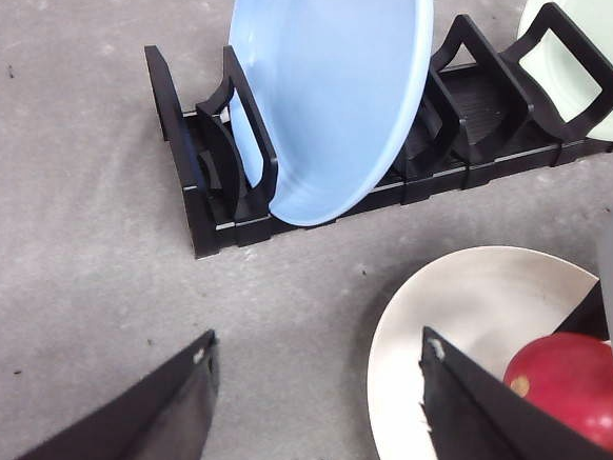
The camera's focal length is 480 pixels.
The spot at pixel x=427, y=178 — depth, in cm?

~35.9 centimetres.

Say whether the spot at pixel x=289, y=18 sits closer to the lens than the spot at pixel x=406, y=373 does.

Nope.

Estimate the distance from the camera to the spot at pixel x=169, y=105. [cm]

~29.8 centimetres.

